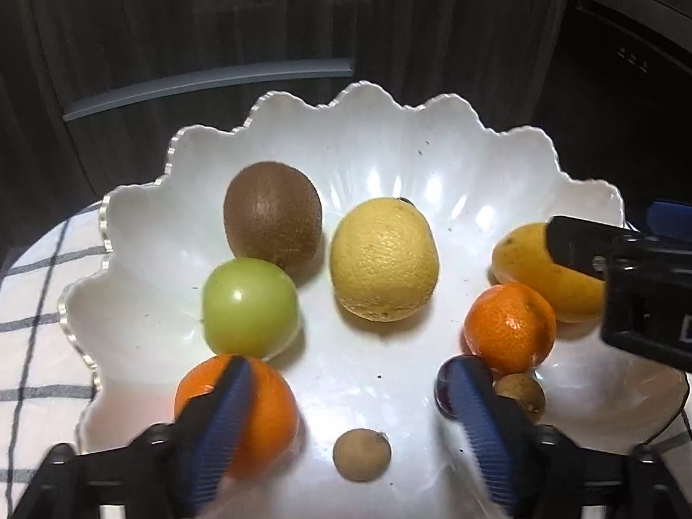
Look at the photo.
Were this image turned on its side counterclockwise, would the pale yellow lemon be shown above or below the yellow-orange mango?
Below
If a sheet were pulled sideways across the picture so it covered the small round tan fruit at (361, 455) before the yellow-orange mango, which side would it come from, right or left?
Left
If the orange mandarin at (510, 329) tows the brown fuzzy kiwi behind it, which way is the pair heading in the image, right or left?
Right
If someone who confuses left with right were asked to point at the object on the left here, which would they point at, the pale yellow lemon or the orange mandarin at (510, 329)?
The orange mandarin
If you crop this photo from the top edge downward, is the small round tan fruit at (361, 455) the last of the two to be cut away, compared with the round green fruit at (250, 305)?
Yes
